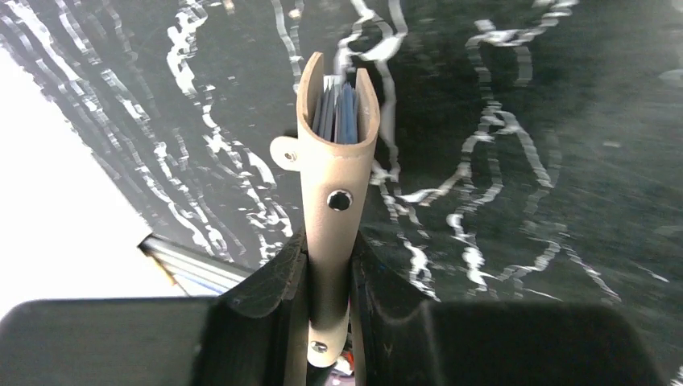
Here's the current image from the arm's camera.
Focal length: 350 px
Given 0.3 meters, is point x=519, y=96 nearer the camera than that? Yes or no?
yes
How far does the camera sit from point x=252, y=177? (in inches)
I'd say 9.6 inches.
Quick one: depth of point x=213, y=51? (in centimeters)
18.5 centimeters from the camera.
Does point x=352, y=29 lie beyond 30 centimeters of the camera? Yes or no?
no
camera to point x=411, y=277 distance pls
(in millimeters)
I'd say 225 millimeters.
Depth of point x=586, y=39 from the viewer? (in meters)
Approximately 0.102 meters.
